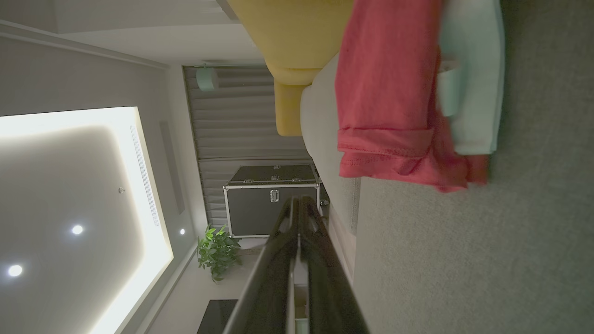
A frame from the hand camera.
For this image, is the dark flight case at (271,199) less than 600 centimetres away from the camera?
Yep.
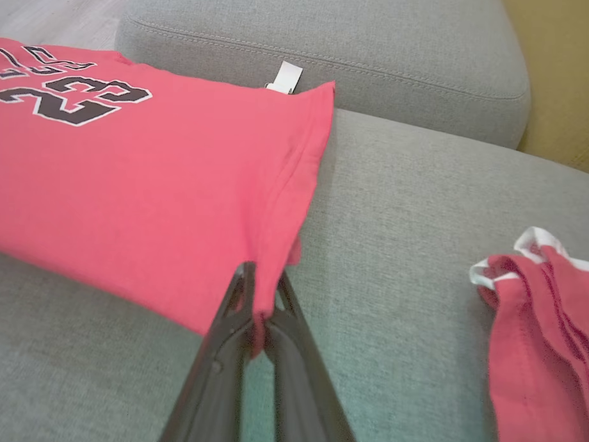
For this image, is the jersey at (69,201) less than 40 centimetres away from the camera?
Yep.
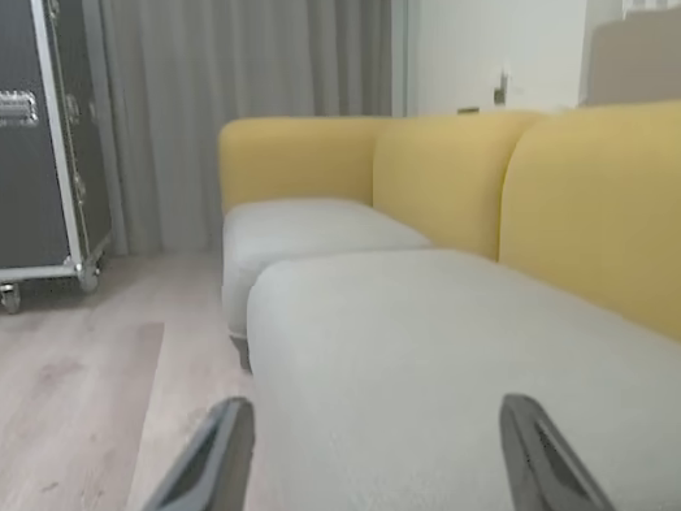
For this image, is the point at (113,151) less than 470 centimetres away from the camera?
Yep.
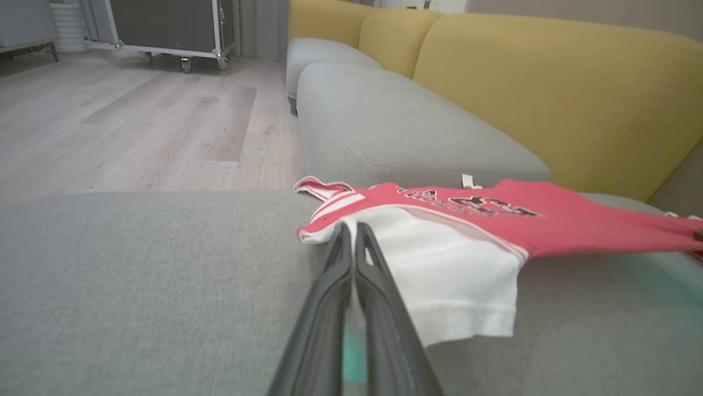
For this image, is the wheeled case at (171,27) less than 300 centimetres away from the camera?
Yep.
